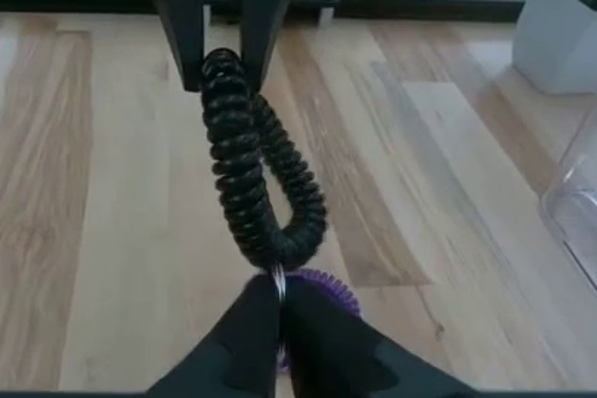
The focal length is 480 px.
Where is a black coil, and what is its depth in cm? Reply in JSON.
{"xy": [247, 133], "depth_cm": 11.0}
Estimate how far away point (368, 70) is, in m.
0.373
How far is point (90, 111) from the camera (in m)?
0.311
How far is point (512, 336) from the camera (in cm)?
21.7
